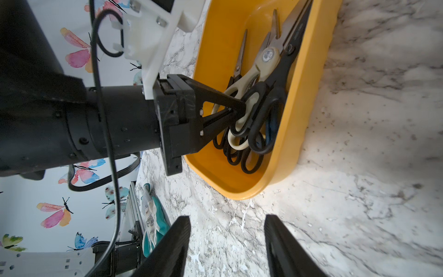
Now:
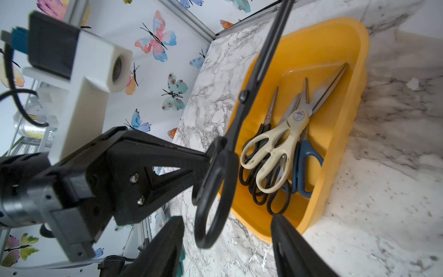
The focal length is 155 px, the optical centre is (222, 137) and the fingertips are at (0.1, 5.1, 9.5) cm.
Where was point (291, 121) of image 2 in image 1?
[260, 63]
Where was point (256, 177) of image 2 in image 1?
[228, 136]
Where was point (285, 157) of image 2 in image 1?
[256, 107]
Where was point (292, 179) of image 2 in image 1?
[265, 130]
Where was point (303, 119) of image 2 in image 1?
[273, 58]
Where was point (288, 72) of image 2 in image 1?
[257, 9]
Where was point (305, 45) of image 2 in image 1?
out of view
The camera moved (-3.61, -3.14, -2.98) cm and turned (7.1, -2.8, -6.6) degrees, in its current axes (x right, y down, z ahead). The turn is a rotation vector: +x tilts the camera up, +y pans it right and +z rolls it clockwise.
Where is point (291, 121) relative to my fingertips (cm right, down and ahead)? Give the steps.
In image 1: (260, 63)
Lens distortion: small, but non-square pixels can throw off triangulation
Depth by eye: about 22.7 cm
Right of the camera: about 10.2 cm
Down from the camera: about -2.2 cm
Offset = (right, down, depth) - fingertips = (10.2, -2.2, 22.7) - (0.1, 5.1, 9.5) = (10.1, -7.3, 13.2) cm
Between the fingers? no
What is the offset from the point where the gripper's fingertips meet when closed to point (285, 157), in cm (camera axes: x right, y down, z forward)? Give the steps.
In image 1: (256, 107)
Lens distortion: small, but non-square pixels can throw off triangulation
Depth by eye: about 22.3 cm
Right of the camera: about 9.1 cm
Down from the camera: about 2.7 cm
Offset = (right, down, depth) - fingertips = (9.1, 2.7, 22.3) - (0.1, 5.1, 9.5) = (9.0, -2.4, 12.8) cm
Between the fingers? no
